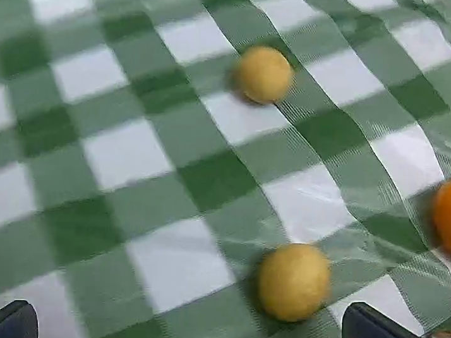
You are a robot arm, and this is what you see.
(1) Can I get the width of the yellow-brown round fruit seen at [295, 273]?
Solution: 1.0 inches
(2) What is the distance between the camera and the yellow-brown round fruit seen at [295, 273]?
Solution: 6.4 inches
